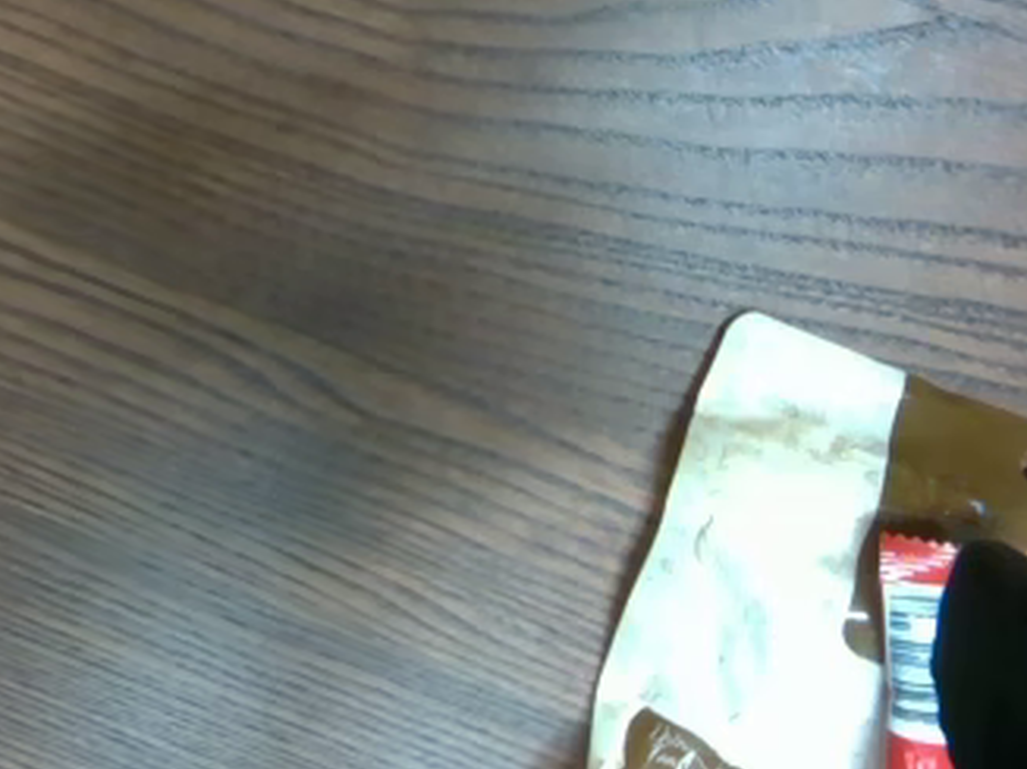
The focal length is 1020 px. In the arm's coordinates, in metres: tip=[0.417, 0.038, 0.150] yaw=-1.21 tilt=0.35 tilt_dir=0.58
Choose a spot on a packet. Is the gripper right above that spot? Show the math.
Packet: at (840, 453)
Going straight down, the gripper lands at: (430, 305)
Error right in the picture ≈ 0.098 m
Error up in the picture ≈ -0.033 m
Picture right, in the arm's axes = (cos(yaw), sin(yaw)) = (cos(-1.21), sin(-1.21)) = (0.353, -0.936)
Picture up, in the arm's axes = (-sin(yaw), cos(yaw)) = (0.936, 0.353)
Move = error right × picture right + error up × picture up = 0.098 × (0.353, -0.936) + (-0.033) × (0.936, 0.353) = (0.004, -0.103) m
Goal = tip + move = (0.417, 0.038) + (0.004, -0.103) = (0.421, -0.065) m
Length of the move = √(0.004² + (-0.103)²) = 0.103 m
Lined up (within 0.02 m)? 0.103 ≥ 0.02, so no
